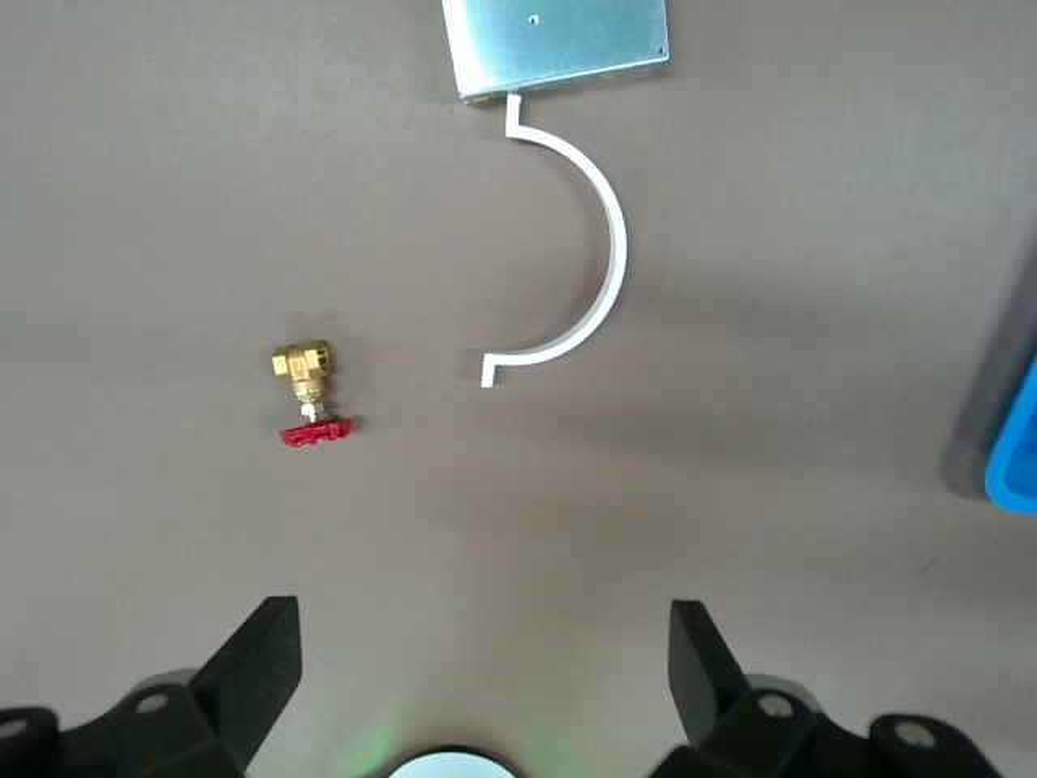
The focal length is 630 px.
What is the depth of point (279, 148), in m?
0.427
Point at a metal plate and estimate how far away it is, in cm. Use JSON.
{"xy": [509, 44], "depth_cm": 37.5}
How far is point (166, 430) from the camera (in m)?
0.492
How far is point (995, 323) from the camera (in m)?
0.474
